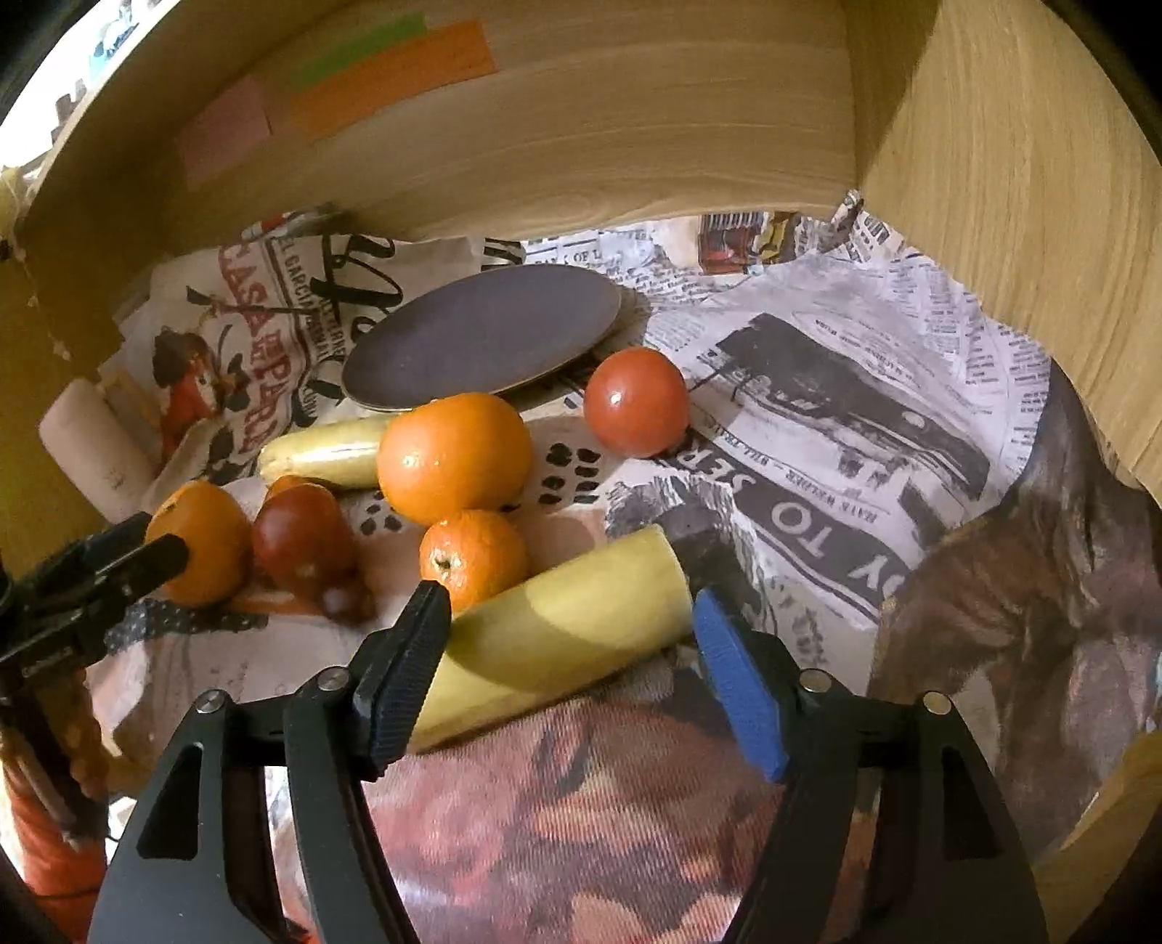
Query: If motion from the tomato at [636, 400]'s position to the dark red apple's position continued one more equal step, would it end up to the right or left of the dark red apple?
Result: left
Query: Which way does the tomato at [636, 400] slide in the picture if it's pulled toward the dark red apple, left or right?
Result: left
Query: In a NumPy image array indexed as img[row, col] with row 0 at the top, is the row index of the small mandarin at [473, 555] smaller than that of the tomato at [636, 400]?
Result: no
